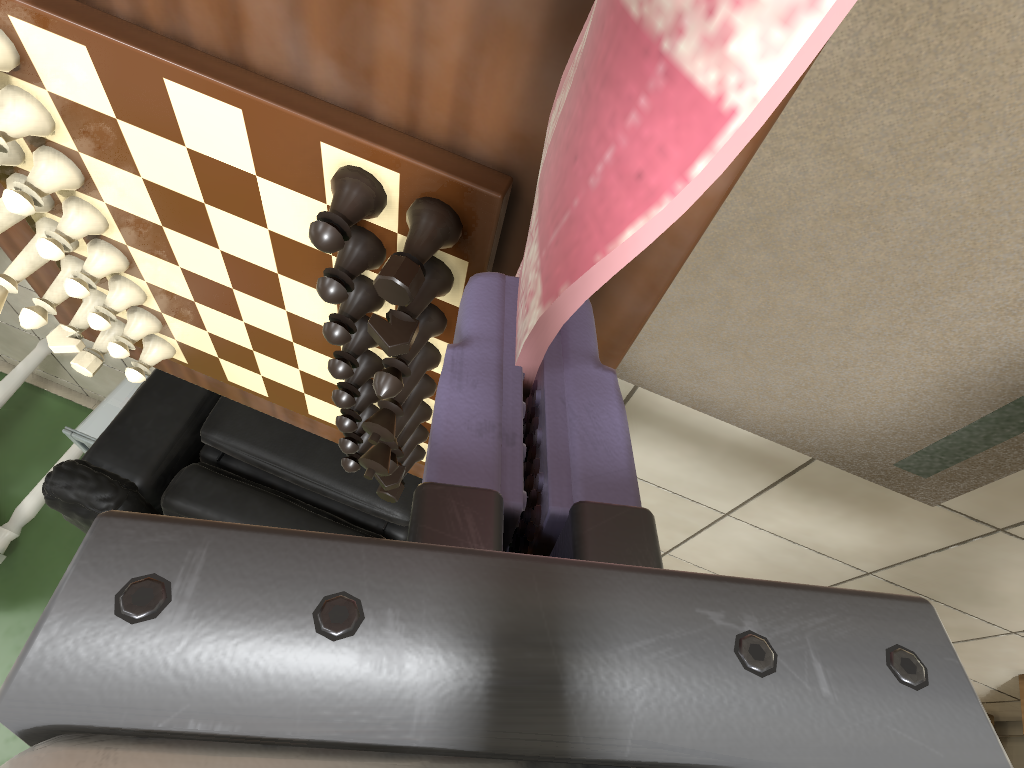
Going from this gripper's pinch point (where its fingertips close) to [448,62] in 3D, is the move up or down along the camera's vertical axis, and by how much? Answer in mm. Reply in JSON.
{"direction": "up", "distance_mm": 123}

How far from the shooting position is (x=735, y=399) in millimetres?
1054

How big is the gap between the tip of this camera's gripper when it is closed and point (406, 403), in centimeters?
30.0

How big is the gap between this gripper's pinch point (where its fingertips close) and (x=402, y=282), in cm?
15.3

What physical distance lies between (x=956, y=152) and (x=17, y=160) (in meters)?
0.791

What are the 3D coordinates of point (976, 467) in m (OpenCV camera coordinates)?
(0.738, 0.133, 0.984)

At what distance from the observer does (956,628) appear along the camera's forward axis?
4.802ft

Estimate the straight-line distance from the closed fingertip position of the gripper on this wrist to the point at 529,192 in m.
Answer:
0.180

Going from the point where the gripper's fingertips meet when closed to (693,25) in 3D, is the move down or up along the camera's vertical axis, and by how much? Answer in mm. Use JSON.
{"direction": "up", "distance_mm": 29}

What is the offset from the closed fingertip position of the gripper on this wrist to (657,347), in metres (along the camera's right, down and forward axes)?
(0.238, -0.052, 0.883)

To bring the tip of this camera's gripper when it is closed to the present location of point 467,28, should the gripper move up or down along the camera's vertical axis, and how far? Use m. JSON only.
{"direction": "up", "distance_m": 0.129}

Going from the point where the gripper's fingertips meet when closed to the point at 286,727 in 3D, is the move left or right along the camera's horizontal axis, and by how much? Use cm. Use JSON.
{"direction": "left", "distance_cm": 1.9}

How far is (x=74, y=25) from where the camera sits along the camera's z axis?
0.283 metres

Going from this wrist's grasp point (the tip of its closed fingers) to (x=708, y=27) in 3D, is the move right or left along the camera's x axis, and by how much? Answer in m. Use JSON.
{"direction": "right", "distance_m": 0.020}

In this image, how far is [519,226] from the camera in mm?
310

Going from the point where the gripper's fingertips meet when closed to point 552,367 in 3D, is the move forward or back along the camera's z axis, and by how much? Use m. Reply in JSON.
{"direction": "back", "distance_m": 0.030}

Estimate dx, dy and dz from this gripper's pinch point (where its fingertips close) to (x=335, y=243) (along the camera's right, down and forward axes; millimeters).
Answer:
(-80, -57, 151)

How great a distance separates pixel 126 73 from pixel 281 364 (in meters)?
0.241

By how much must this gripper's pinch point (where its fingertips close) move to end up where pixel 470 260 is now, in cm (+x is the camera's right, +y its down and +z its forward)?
(-2.1, -5.6, 18.8)

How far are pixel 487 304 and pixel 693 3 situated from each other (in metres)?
0.057
